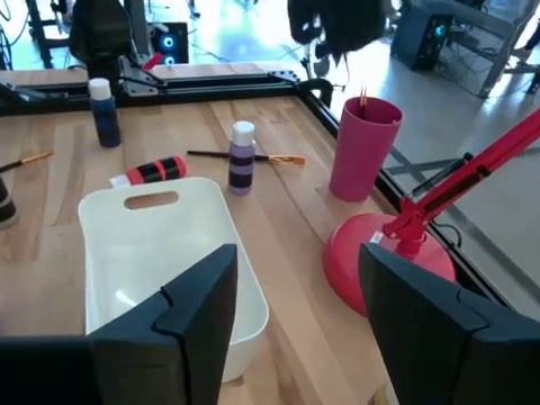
Question: In the real world, how wide is the pink cup in centimetres? Digits only.
Answer: 6.4

Question: Estimate the actual length of the pink cup. Answer in centimetres. Digits only.
Answer: 14.4

